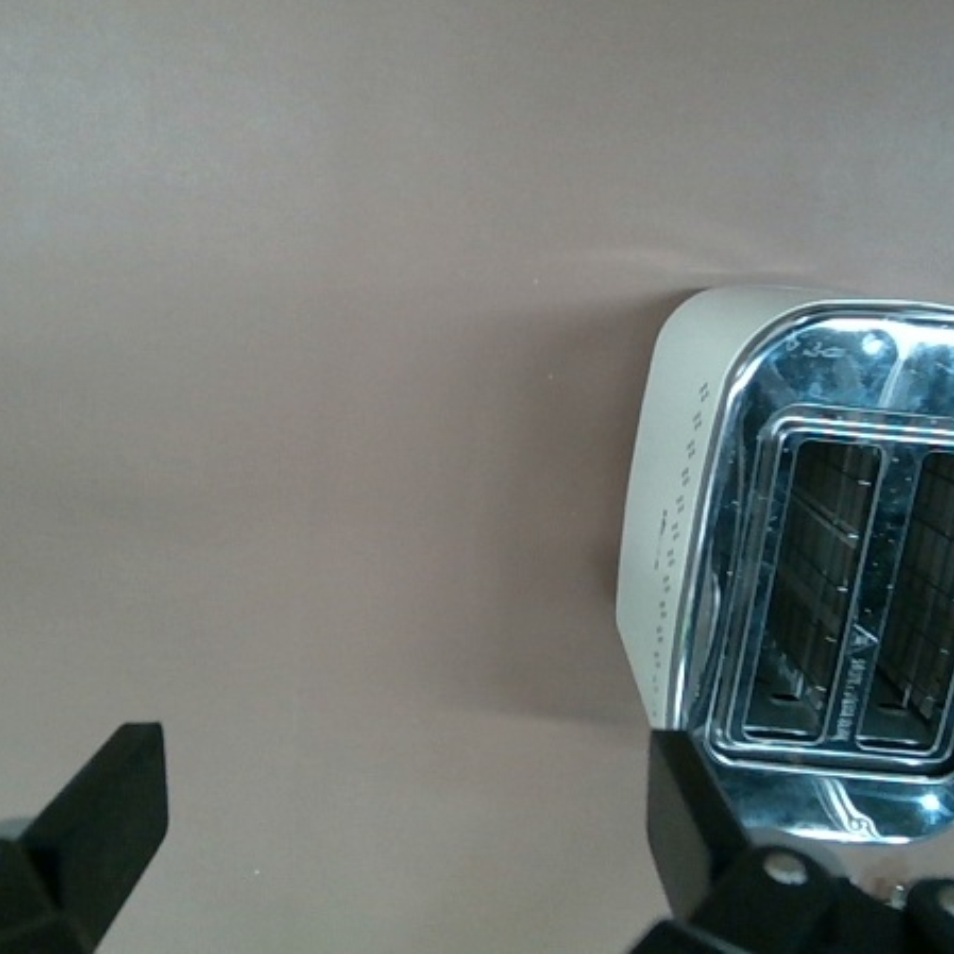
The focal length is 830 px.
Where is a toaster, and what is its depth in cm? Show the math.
Position in the image: (857, 464)
Edges: (790, 830), (882, 300)
Size in pixels = √((882 − 790)² + (830 − 300)²) = 538 px
Real size ≈ 23.7 cm
Depth = focal length × real size / size in pixels = 830 × 23.7 / 538 = 36.6 cm
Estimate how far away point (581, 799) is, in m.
0.58
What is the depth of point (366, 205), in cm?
49.0
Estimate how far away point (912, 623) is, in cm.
39.3
